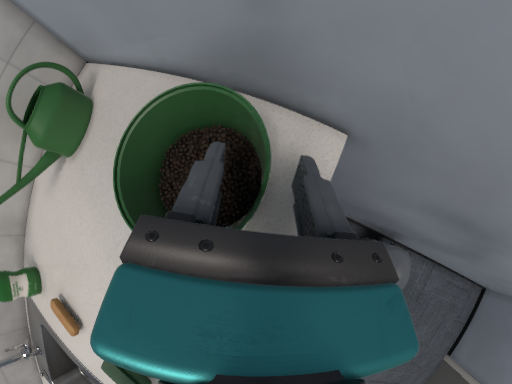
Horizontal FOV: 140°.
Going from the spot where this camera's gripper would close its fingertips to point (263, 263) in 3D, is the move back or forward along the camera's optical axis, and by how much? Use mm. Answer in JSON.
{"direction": "back", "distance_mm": 93}

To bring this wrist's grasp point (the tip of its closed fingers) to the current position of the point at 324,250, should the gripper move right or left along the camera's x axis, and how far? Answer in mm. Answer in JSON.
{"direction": "right", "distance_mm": 20}

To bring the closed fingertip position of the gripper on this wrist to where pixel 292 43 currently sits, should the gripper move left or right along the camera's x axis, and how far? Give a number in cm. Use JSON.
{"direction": "right", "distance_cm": 2.7}

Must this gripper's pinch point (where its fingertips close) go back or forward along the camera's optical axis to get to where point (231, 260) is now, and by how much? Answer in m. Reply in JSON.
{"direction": "back", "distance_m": 0.094}

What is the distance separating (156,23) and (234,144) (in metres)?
0.177

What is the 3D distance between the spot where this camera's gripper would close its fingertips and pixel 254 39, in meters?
0.119

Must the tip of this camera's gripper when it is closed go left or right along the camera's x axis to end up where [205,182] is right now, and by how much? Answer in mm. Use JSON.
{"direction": "left", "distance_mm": 28}

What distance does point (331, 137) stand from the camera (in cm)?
24.7

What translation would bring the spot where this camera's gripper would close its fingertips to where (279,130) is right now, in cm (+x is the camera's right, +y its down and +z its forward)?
(2.6, -5.8, 10.4)

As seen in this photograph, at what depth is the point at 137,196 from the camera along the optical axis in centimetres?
19.3

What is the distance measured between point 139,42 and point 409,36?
31.9 centimetres

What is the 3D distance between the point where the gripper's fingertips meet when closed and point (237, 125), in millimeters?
87

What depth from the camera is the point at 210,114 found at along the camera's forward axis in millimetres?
215

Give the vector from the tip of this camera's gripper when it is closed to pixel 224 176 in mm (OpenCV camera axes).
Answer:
(-38, 3, 75)

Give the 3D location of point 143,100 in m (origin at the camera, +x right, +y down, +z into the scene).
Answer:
(-0.187, -0.152, 0.290)

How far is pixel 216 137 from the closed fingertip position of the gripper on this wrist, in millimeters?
116

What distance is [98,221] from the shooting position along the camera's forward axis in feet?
0.916

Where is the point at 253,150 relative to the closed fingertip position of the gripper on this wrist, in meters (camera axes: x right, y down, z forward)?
(-0.006, -0.026, 0.074)

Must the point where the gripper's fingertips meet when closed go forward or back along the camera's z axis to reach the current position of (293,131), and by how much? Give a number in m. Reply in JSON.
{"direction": "forward", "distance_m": 0.102}

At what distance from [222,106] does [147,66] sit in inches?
9.29
